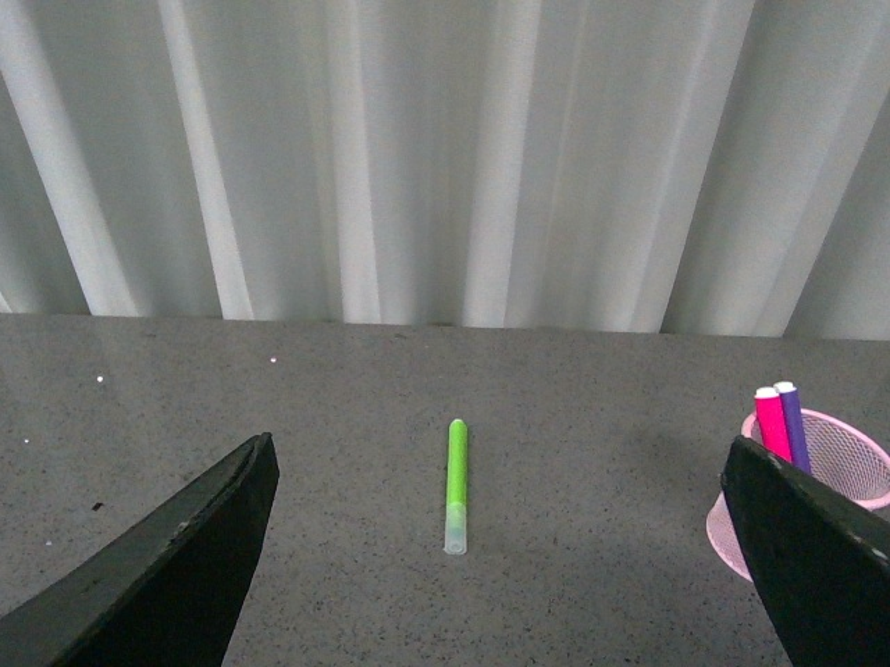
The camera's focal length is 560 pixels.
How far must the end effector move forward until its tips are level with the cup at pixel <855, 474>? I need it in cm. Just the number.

20.1

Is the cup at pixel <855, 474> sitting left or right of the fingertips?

right

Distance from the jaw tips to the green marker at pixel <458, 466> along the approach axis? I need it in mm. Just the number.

268

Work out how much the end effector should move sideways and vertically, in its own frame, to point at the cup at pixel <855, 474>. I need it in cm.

27.2 right / 19.7 down

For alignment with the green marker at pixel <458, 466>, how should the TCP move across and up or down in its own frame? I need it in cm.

0.2 right / 24.9 down

